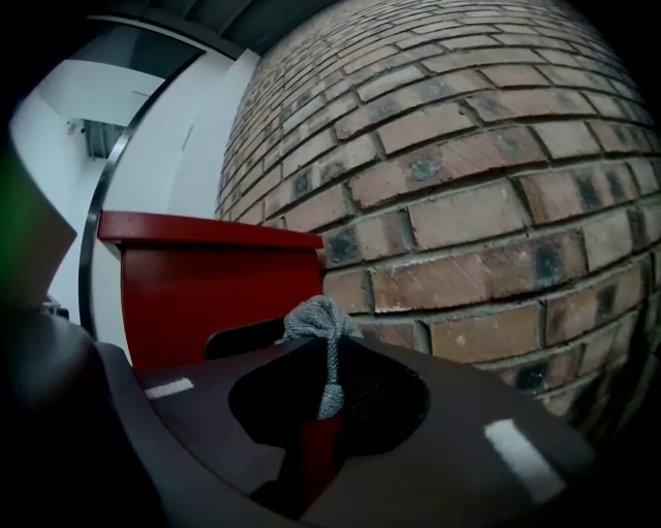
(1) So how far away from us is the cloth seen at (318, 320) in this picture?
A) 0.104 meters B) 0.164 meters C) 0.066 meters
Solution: A)
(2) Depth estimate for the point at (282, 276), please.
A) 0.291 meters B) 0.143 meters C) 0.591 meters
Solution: B)
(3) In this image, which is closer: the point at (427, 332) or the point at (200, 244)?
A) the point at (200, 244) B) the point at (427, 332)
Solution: A)
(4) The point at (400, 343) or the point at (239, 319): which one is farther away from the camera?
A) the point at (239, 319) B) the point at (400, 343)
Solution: B)
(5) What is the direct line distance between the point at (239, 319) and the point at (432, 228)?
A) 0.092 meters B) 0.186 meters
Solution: B)
